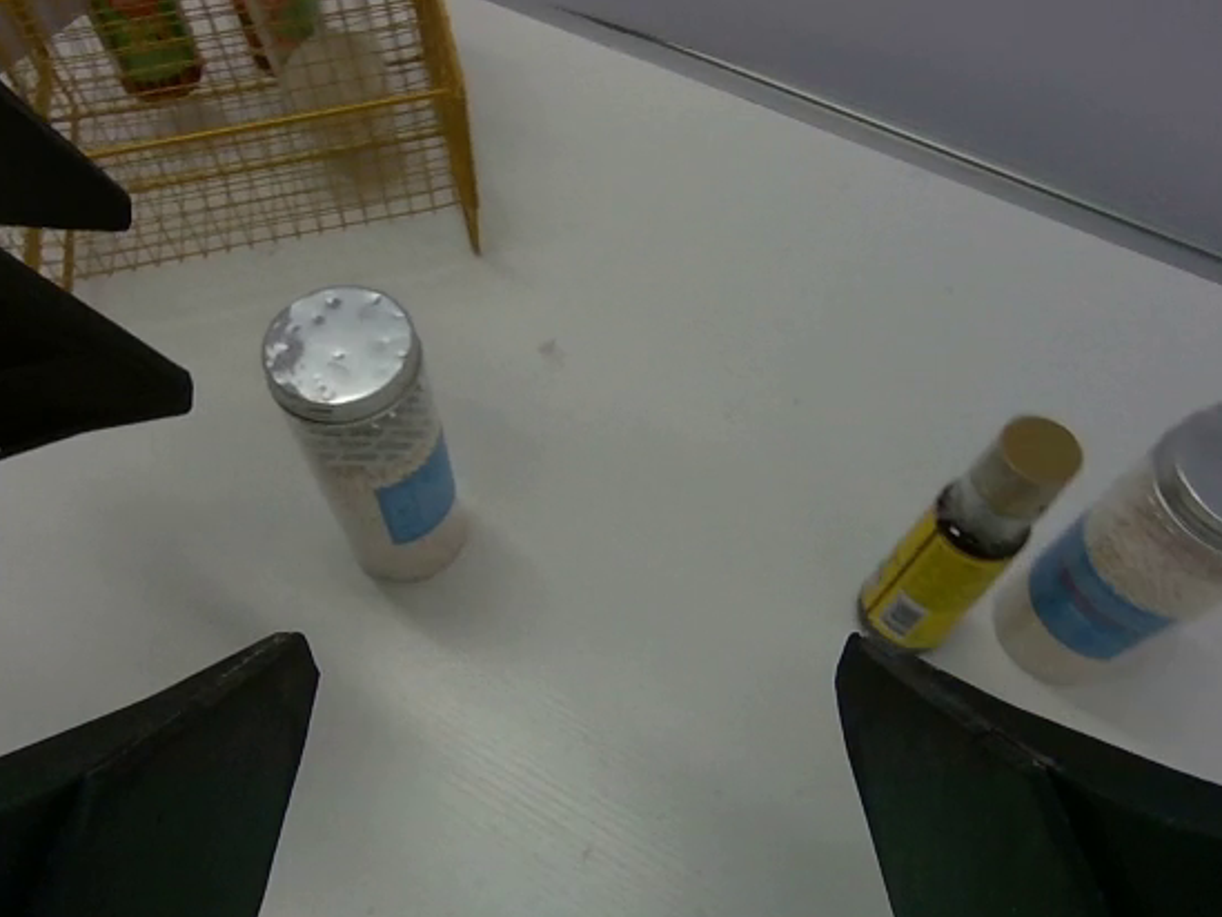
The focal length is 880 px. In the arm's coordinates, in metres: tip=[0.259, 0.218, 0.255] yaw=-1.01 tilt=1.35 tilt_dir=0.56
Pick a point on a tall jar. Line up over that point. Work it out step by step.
Tall jar: pixel (1191, 526)
Where the gripper would land: (582, 863)
Offset right in the picture ≈ 0.206 m
Offset up in the picture ≈ 0.088 m
Picture right, in the arm's axes = (cos(yaw), sin(yaw)) = (cos(-1.01), sin(-1.01)) = (0.532, -0.847)
Picture up, in the arm's axes = (-sin(yaw), cos(yaw)) = (0.847, 0.532)
Move = offset right × picture right + offset up × picture up = 0.206 × (0.532, -0.847) + 0.088 × (0.847, 0.532) = (0.184, -0.128) m
Goal = tip + move = (0.259, 0.218) + (0.184, -0.128) = (0.443, 0.090) m
Distance to move = √(0.184² + (-0.128)²) = 0.224 m
Lined up already (within 0.02 m)? 0.224 ≥ 0.02, so no
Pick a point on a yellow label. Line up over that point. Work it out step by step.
Yellow label: pixel (929, 582)
Where the gripper would land: (582, 863)
Offset right in the picture ≈ 0.141 m
Offset up in the picture ≈ 0.098 m
Picture right, in the arm's axes = (cos(yaw), sin(yaw)) = (cos(-1.01), sin(-1.01)) = (0.532, -0.847)
Picture up, in the arm's axes = (-sin(yaw), cos(yaw)) = (0.847, 0.532)
Move = offset right × picture right + offset up × picture up = 0.141 × (0.532, -0.847) + 0.098 × (0.847, 0.532) = (0.158, -0.067) m
Goal = tip + move = (0.259, 0.218) + (0.158, -0.067) = (0.417, 0.151) m
Distance to move = √(0.158² + (-0.067)²) = 0.172 m
Lined up already (within 0.02 m)? 0.172 ≥ 0.02, so no
